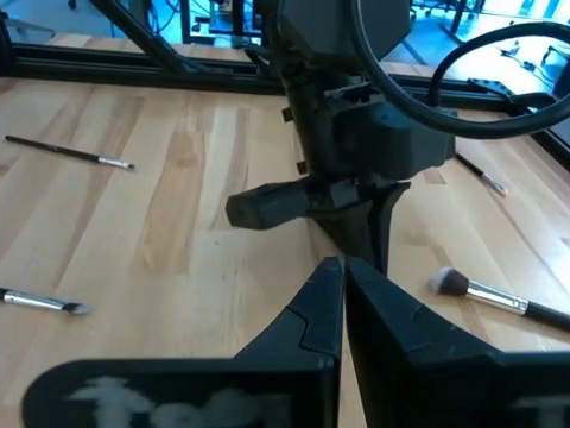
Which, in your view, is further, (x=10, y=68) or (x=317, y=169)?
(x=10, y=68)

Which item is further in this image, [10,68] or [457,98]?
[457,98]

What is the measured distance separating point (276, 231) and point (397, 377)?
280mm

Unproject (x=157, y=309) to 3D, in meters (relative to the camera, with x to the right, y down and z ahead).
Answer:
(-0.087, 0.066, 0.273)

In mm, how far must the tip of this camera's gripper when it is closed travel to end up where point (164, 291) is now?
209

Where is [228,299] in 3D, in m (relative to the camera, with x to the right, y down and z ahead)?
(-0.040, 0.061, 0.284)

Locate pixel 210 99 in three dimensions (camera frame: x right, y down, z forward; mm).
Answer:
(-98, -154, 526)

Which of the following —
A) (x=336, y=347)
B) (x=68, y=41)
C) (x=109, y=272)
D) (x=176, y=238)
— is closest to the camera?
(x=336, y=347)

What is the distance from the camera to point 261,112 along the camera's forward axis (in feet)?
1.672

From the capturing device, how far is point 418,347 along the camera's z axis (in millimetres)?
60

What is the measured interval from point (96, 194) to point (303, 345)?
13.65 inches

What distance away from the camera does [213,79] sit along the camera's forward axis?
537 millimetres

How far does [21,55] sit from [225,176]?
1.179 feet

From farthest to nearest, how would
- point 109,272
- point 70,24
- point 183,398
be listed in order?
1. point 70,24
2. point 109,272
3. point 183,398

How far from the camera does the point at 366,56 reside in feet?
0.593

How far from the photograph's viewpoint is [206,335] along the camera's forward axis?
26.1 centimetres

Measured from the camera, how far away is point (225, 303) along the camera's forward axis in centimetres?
28.1

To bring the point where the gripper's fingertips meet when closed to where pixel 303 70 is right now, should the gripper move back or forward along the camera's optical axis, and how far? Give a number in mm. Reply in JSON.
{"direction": "forward", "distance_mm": 107}

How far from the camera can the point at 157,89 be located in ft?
1.748

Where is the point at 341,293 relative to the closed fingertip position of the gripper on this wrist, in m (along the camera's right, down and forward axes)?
(-0.006, -0.001, -0.026)

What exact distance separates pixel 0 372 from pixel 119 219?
138mm

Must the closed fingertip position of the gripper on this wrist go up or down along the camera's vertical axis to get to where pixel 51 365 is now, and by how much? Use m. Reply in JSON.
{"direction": "down", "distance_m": 0.072}

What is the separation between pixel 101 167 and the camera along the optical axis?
0.392 meters

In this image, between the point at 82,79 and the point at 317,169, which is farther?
the point at 82,79

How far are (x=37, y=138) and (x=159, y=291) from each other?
0.254m

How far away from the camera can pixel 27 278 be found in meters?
0.285

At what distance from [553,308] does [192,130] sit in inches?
15.86
